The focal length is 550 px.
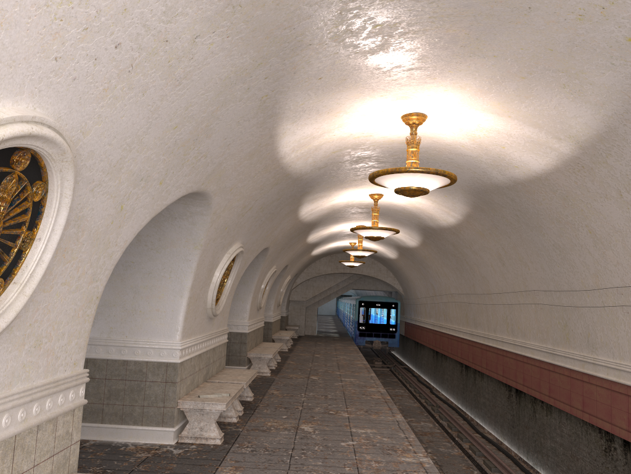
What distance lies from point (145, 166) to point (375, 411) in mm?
6681

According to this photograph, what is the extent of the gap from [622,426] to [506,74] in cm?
481

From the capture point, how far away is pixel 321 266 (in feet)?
83.4

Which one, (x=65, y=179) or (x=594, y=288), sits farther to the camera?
(x=594, y=288)

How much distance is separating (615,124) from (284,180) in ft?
13.6

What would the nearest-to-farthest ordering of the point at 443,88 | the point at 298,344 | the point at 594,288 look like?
1. the point at 443,88
2. the point at 594,288
3. the point at 298,344

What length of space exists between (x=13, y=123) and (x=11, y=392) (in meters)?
1.63

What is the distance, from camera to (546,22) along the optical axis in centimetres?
405

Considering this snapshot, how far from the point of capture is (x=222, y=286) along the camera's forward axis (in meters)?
8.78

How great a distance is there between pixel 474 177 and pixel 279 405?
4.96 m

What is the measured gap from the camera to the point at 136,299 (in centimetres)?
684

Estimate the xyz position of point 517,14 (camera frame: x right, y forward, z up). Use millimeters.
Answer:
(1492, 4029, 1638)

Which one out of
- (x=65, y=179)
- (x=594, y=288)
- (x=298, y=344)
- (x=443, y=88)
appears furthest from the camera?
(x=298, y=344)

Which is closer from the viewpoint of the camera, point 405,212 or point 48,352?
point 48,352

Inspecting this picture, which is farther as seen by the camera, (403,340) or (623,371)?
(403,340)

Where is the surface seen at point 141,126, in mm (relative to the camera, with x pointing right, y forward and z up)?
(-1115, 3500, 704)

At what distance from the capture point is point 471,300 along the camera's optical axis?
13788 millimetres

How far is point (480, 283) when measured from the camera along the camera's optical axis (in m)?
12.5

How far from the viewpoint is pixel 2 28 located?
2.08m

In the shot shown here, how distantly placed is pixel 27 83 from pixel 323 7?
201 cm

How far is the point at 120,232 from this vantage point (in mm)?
4135

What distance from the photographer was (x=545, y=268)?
8721 millimetres

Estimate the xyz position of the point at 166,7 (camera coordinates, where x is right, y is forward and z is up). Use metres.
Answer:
(-0.76, 2.77, 1.16)
